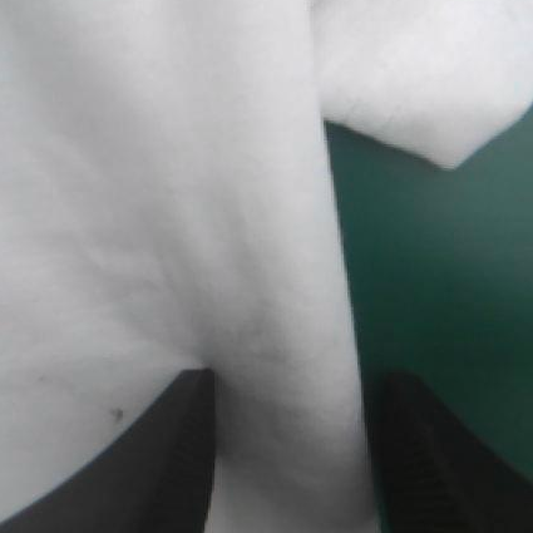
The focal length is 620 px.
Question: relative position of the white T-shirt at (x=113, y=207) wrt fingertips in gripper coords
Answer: Estimate: 35 mm left, 40 mm up and 9 mm forward.

